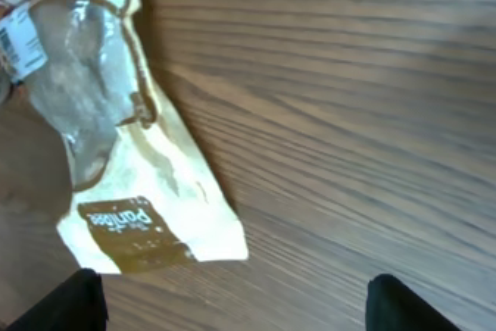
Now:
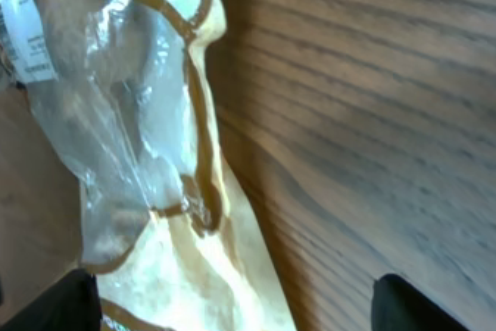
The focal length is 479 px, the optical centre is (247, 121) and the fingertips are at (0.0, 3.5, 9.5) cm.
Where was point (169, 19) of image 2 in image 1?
[111, 10]
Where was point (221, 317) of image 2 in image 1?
[167, 177]
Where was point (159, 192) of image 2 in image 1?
[119, 114]
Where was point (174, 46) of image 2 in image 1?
[115, 25]
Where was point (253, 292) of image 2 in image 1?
[183, 154]
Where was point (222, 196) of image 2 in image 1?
[156, 102]
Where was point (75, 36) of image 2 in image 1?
[58, 29]
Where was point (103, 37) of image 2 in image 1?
[74, 26]
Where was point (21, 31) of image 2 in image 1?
[20, 40]
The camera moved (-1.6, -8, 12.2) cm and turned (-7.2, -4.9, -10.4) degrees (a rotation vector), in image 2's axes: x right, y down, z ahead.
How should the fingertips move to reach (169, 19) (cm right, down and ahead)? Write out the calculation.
In image 1: (111, 10)
Lens distortion: small
Corrected for the turn = (111, 10) rotated by (7.2, 4.9, 10.4) degrees = (178, -73)
Parallax in y = -73 − 19 = -92 px
Pixels from centre = -73 − 121 = -194 px
Depth = (focal length × move down − pixels from centre × move ahead) / parallax = (479 × (-8) − (-194) × 12.2) / (-92) = (-3832 − (-2366.8)) / (-92) = -1465.2 / (-92) = 15.9 cm
Right of the camera = (x − centre x) × depth / focal length = (169 − 247) × 15.9 / 479 = -2.6 cm
Down from the camera = (y − centre y) × depth / focal length = (19 − 121) × 15.9 / 479 = -3.4 cm
From the fingertips = (right, down, depth) − fingertips = (-2.6, -3.4, 15.9) − (0.0, 3.5, 9.5) = (-2.6, -6.9, 6.4) cm
If I closed now, would that point be between the fingertips? no
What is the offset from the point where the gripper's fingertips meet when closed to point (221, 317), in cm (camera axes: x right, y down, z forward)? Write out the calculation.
In image 1: (167, 177)
Lens distortion: small
Corrected for the turn = (167, 177) rotated by (7.2, 4.9, 10.4) degrees = (206, 105)
Parallax in y = 105 − 317 = -212 px
Pixels from centre = 105 − 121 = -16 px
Depth = (focal length × move down − pixels from centre × move ahead) / parallax = (479 × (-8) − (-16) × 12.2) / (-212) = (-3832 − (-195.2)) / (-212) = -3636.8 / (-212) = 17.2 cm
Right of the camera = (x − centre x) × depth / focal length = (221 − 247) × 17.2 / 479 = -0.9 cm
Down from the camera = (y − centre y) × depth / focal length = (317 − 121) × 17.2 / 479 = 7.0 cm
From the fingertips = (right, down, depth) − fingertips = (-0.9, 7.0, 17.2) − (0.0, 3.5, 9.5) = (-0.9, 3.5, 7.7) cm
If I closed now, would that point be between the fingertips? no
